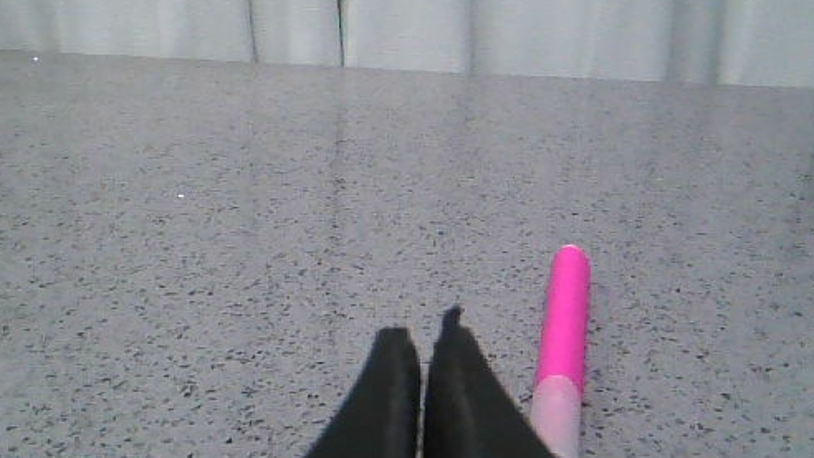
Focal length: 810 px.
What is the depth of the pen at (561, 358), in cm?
26.4
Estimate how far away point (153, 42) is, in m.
0.677
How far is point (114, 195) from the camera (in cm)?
41.6
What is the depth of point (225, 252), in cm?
36.3
